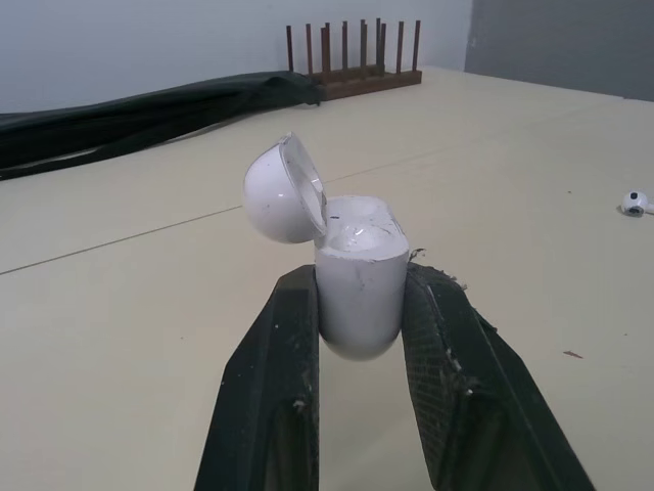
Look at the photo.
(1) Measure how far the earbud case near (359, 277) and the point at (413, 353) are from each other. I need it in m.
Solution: About 0.018 meters.
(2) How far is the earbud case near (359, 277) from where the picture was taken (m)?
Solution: Roughly 0.080 meters.
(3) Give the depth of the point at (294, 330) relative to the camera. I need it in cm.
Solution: Maybe 6.9 centimeters.
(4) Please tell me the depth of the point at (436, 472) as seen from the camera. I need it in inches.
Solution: I'd say 2.7 inches.
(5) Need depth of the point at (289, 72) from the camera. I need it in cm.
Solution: I'd estimate 58.9 centimeters.
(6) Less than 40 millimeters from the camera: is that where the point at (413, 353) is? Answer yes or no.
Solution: no
